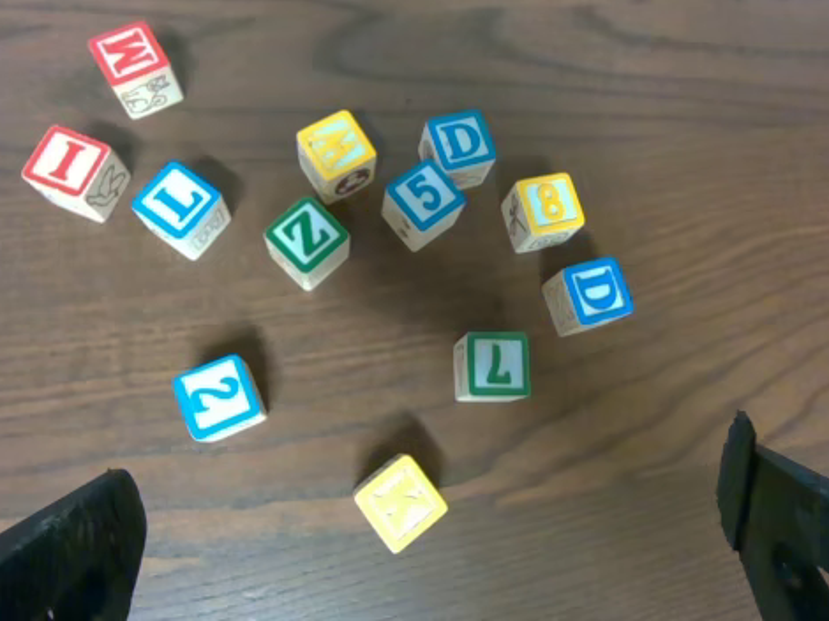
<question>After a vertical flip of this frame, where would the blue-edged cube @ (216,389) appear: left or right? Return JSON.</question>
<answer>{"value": "left"}</answer>
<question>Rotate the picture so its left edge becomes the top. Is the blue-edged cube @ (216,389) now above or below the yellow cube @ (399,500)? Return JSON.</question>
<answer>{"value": "above"}</answer>
